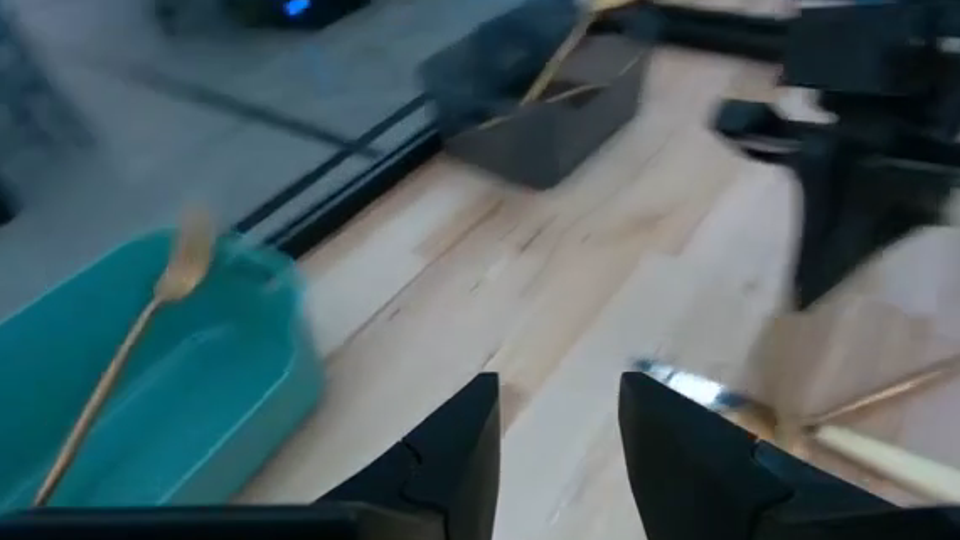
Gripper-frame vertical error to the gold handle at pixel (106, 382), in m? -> The up/down move of the end effector in its own frame that lines it up with the gold handle at pixel (106, 382) is 0.086 m down.
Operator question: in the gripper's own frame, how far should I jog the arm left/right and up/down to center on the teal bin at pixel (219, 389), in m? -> To line the gripper up with the teal bin at pixel (219, 389) in its own frame, it should move 0.193 m to the left and 0.112 m down.
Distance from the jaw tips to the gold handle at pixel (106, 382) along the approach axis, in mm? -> Along the tool axis, the gold handle at pixel (106, 382) sits beyond the tool tip by 164 mm.
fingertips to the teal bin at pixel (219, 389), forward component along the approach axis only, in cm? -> The axial distance from the jaws to the teal bin at pixel (219, 389) is 20.4 cm.
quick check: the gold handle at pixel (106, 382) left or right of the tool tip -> The lateral correction needed for the gold handle at pixel (106, 382) is to the left.
